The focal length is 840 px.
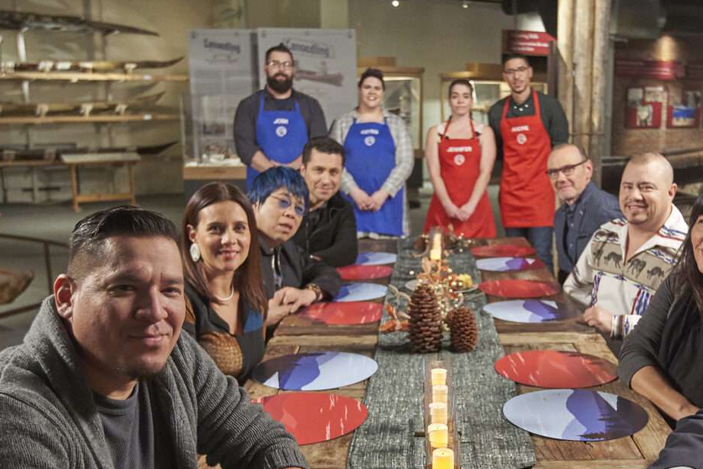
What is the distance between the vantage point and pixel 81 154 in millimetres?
12922

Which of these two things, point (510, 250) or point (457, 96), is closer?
point (510, 250)

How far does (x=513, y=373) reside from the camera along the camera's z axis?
7.75 feet

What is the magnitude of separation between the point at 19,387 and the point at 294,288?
2173 millimetres

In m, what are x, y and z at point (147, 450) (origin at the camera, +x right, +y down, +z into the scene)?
(-0.39, 0.41, 1.65)

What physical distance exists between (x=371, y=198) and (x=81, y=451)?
13.3ft

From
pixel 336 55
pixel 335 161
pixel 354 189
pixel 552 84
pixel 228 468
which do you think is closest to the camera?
pixel 228 468

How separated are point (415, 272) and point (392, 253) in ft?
2.43

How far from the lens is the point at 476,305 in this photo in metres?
3.26

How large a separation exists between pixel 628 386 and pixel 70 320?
4.82 feet

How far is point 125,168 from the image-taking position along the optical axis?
13603 millimetres

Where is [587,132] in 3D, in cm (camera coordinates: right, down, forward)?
(184, -80, 645)

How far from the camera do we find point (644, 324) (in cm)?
247

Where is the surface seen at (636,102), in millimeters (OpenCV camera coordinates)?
(5191, -2412, 15068)

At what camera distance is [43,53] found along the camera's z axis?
13.0 meters

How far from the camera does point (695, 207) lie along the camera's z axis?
231cm

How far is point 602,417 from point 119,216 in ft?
4.01

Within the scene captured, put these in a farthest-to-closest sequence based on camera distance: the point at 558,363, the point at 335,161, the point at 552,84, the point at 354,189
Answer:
1. the point at 552,84
2. the point at 354,189
3. the point at 335,161
4. the point at 558,363

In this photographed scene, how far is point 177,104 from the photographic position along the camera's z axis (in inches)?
543

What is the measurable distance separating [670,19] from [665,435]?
1411cm

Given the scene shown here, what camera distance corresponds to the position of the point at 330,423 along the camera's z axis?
205cm

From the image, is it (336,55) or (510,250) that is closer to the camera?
(510,250)

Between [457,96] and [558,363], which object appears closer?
[558,363]
